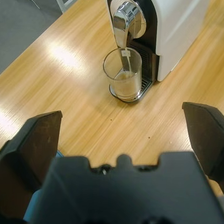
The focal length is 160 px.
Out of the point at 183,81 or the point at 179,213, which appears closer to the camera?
the point at 179,213

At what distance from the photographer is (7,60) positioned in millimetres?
1636

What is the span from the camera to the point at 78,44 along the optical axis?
482 mm

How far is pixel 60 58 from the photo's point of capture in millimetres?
472

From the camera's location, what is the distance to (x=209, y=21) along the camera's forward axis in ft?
1.385

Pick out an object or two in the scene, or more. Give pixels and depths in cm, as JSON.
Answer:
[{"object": "coffee", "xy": [125, 79], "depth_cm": 27.5}]

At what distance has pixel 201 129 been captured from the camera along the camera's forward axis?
0.092 metres

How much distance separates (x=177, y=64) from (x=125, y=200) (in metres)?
0.407

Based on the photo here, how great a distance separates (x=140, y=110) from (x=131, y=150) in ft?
0.308

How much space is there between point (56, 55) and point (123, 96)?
0.880 feet

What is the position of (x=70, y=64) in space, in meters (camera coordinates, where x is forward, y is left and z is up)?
(0.457, 0.116, 0.133)

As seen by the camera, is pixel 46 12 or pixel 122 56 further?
pixel 46 12

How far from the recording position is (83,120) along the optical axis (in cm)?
38.0

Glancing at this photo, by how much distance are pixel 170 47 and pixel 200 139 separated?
253 millimetres

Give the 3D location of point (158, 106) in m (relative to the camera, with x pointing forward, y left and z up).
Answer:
(0.355, -0.107, 0.011)

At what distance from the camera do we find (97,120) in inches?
14.66

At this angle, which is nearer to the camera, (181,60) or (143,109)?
(143,109)

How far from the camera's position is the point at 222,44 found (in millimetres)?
386
